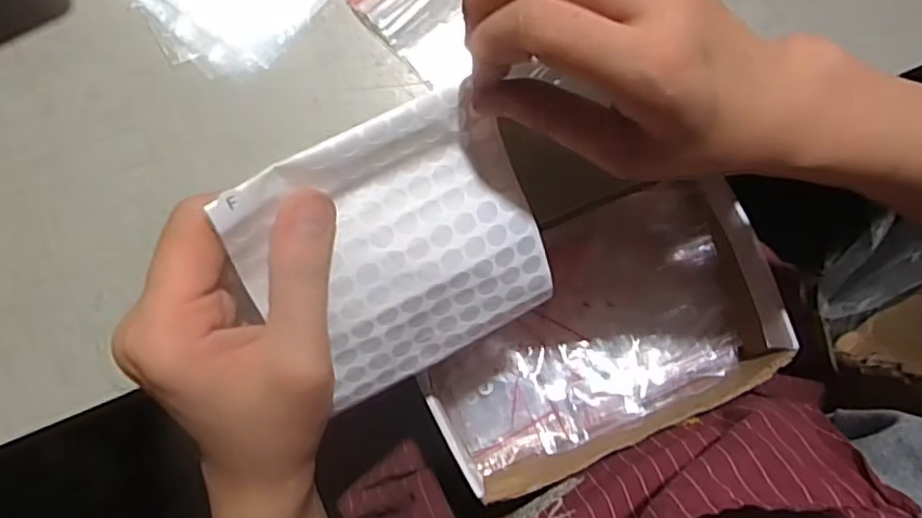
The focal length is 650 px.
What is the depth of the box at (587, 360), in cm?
42.1
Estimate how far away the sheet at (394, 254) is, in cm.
28.2
